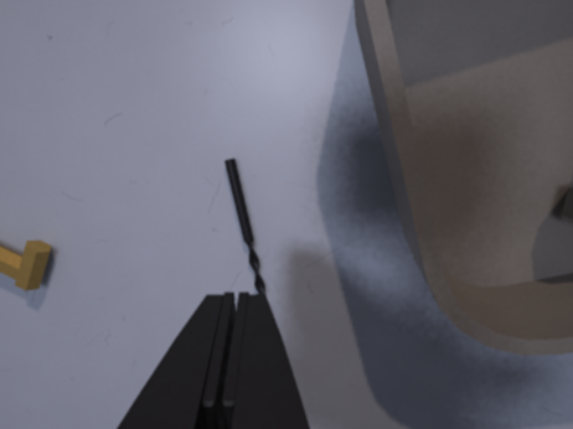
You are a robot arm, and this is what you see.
How far past the fingertips, in the pointing direction, is the drill bit?
2 in

How far past the fingertips, in the pointing direction, is the spot at pixel (x=104, y=73)?
3 in

How far past the fingertips, in the pointing direction, is the spot at pixel (x=3, y=282)?
3 in

How far past the fingertips, in the pointing direction, is the spot at pixel (x=220, y=130)?
3 in

How far is the hex key from my fingertips?
5 in

left/right + up/down from the gripper's centerline to the spot at pixel (x=220, y=130)
left by 0 in, up by 1 in

